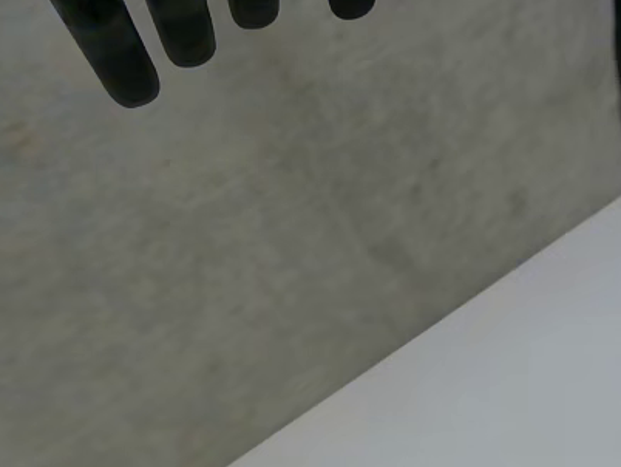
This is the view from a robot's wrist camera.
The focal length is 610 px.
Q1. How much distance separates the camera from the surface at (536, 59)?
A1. That's 0.761 m.

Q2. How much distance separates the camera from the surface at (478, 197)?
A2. That's 0.744 m.

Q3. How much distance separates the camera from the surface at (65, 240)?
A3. That's 0.652 m.

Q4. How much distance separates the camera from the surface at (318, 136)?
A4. That's 0.705 m.

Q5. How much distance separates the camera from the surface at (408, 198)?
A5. That's 0.726 m.

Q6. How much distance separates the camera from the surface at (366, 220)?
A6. That's 0.715 m.

